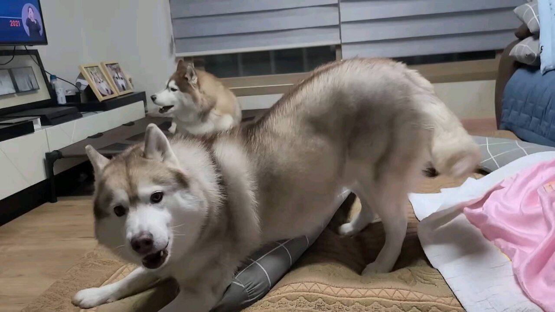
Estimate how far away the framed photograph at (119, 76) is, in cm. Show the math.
Edges: (108, 61), (126, 93)
Physical size ≈ 32.9 cm
Size in pixels = √((126 - 108)² + (93 - 61)²) = 37 px
Focal length ≈ 450 px
Depth = focal length · physical size / size in pixels = 450 · 32.9 / 37 = 400.1 cm
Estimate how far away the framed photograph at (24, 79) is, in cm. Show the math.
Edges: (20, 67), (28, 91)
Physical size ≈ 18.6 cm
Size in pixels = √((28 - 20)² + (91 - 67)²) = 25 px
Depth = focal length · physical size / size in pixels = 450 · 18.6 / 25 = 334.8 cm
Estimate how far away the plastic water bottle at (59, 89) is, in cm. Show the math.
Edges: (52, 74), (63, 104)
Physical size ≈ 25.1 cm
Size in pixels = √((63 - 52)² + (104 - 74)²) = 32 px
Depth = focal length · physical size / size in pixels = 450 · 25.1 / 32 = 353.0 cm
